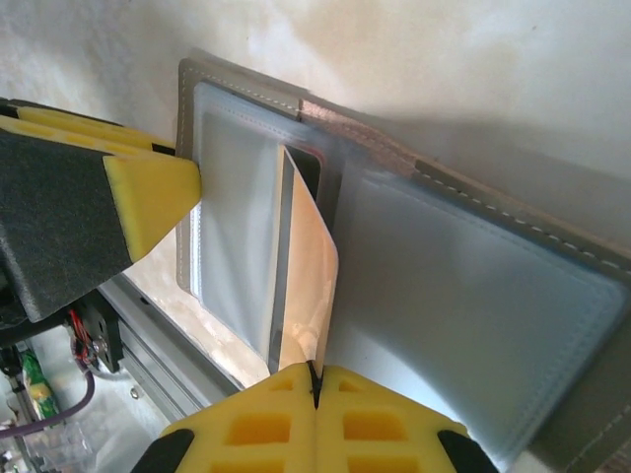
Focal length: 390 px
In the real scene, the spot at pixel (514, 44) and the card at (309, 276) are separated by 73 mm, point to point.
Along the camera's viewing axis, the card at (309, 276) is 112 mm out.
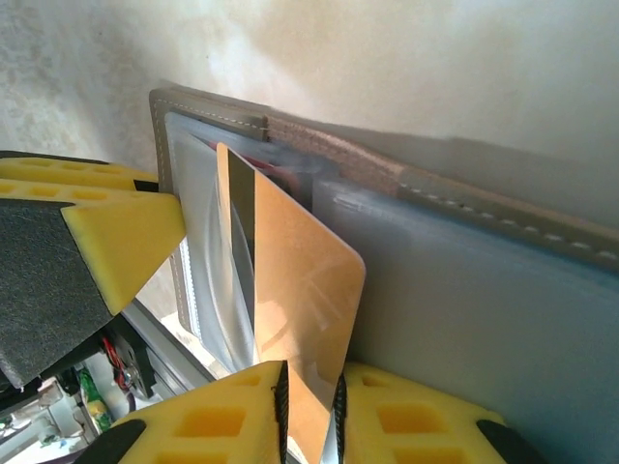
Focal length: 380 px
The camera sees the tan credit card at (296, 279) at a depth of 91 mm.
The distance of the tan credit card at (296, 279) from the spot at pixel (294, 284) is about 2 mm.
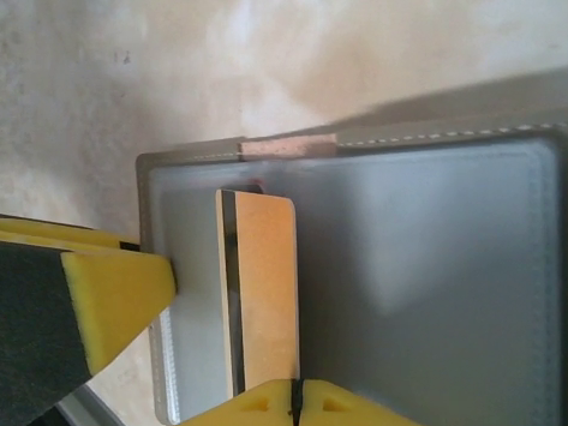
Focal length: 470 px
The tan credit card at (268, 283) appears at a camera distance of 113 mm.
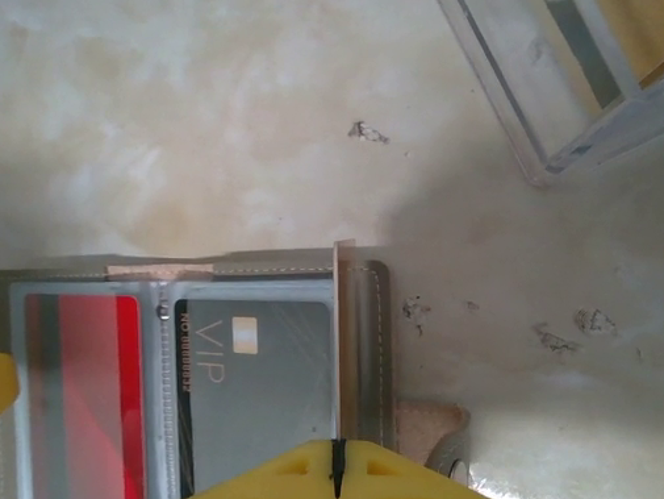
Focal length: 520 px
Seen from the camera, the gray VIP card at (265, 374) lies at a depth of 152 mm.
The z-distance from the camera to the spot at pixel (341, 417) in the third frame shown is 74 mm.
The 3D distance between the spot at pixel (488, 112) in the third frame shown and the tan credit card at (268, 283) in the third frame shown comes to 61 mm.
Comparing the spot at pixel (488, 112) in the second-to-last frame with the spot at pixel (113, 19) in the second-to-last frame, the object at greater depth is the spot at pixel (113, 19) in the second-to-last frame.
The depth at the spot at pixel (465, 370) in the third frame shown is 90 mm.
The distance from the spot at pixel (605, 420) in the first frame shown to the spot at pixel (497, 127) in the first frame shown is 65 mm.
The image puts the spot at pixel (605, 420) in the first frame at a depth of 80 mm.
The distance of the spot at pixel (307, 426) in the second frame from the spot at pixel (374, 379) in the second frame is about 34 mm.
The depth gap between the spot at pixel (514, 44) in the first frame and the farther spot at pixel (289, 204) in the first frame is 45 mm.
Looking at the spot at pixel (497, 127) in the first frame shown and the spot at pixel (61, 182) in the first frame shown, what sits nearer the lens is the spot at pixel (497, 127) in the first frame shown.
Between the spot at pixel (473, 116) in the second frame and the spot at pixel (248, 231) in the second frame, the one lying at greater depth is the spot at pixel (248, 231) in the second frame.
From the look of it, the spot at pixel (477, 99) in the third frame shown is 86 mm from the camera.
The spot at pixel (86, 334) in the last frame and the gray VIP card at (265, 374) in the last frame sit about 69 mm from each other.
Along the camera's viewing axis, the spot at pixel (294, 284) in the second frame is 92 mm out.
